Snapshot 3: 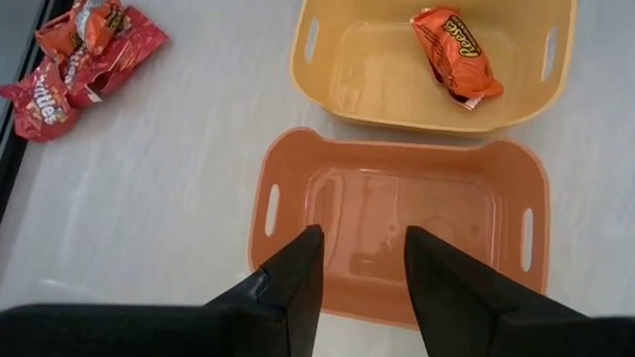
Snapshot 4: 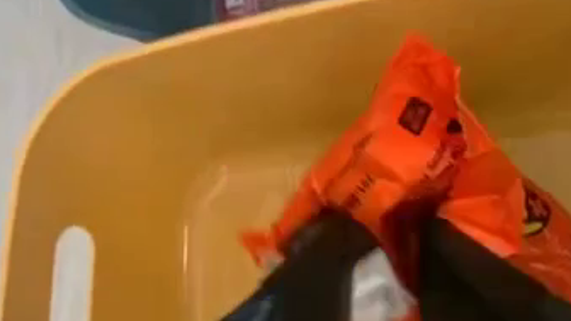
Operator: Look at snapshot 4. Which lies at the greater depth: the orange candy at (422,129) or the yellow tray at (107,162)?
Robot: As for the orange candy at (422,129) and the yellow tray at (107,162), the farther away is the yellow tray.
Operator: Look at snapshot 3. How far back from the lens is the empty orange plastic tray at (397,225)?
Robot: Measured from the camera, the empty orange plastic tray at (397,225) is 23.3 centimetres away.
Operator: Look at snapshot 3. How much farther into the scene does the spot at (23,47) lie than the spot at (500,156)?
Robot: The depth of the spot at (23,47) minus the depth of the spot at (500,156) comes out to 17.3 centimetres.
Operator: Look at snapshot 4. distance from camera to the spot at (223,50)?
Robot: The spot at (223,50) lies at roughly 12.3 centimetres from the camera.
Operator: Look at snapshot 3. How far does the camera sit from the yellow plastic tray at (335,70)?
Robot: Measured from the camera, the yellow plastic tray at (335,70) is 26.4 centimetres away.
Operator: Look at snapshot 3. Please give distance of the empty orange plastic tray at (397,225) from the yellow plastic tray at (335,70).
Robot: The Euclidean distance from the empty orange plastic tray at (397,225) to the yellow plastic tray at (335,70) measures 12.7 centimetres.
